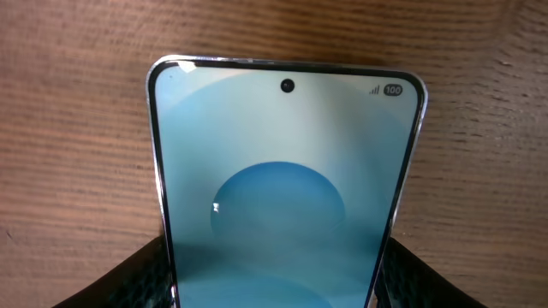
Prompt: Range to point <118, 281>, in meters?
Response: 0.066

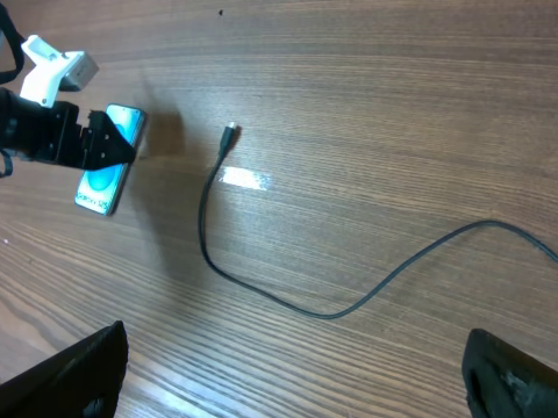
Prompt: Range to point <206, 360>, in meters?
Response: 0.400

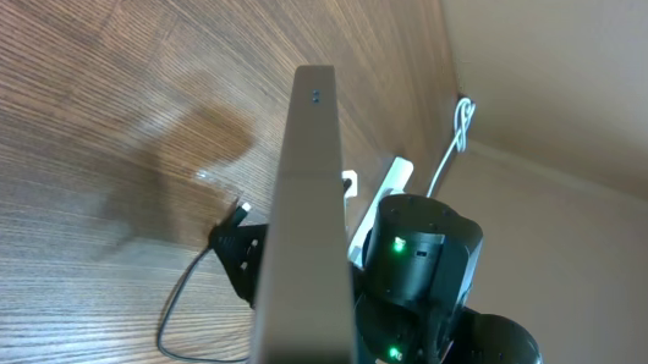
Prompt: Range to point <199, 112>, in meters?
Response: 0.307

